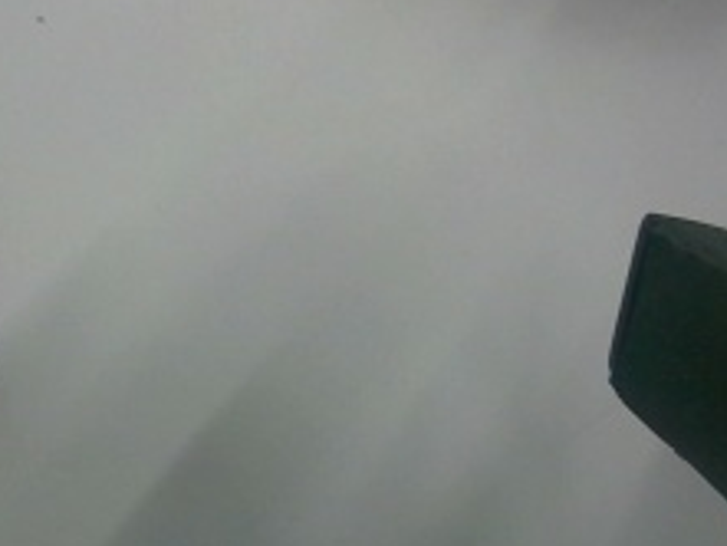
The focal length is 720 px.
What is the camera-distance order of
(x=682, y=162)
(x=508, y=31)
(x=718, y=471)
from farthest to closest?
(x=508, y=31) → (x=682, y=162) → (x=718, y=471)

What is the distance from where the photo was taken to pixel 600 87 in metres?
0.183

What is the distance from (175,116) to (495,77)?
0.079 m

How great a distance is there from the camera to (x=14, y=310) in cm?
13.6

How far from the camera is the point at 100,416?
12.6 cm

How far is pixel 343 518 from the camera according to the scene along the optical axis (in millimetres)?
121

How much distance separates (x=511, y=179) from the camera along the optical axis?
0.542ft

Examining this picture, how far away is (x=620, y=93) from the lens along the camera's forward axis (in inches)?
7.16

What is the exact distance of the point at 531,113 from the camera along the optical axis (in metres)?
0.176

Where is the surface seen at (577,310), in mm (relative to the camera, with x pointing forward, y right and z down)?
(148, 41, 7)

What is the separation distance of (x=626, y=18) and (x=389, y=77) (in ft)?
0.218

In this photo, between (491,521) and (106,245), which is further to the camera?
(106,245)

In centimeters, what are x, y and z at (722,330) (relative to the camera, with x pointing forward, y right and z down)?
(8.3, 3.8, 0.6)

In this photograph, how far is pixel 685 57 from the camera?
19.1 cm

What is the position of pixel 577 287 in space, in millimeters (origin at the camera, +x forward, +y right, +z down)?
(151, 42, 3)

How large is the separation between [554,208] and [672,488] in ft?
0.198

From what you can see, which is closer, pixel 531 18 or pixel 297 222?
pixel 297 222

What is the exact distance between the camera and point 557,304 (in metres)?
0.149

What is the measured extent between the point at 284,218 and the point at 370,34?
0.209ft

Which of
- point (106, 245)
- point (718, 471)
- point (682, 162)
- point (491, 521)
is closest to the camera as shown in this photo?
point (718, 471)

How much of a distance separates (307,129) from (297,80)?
1.7 cm

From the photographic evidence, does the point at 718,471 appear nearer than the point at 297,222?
Yes
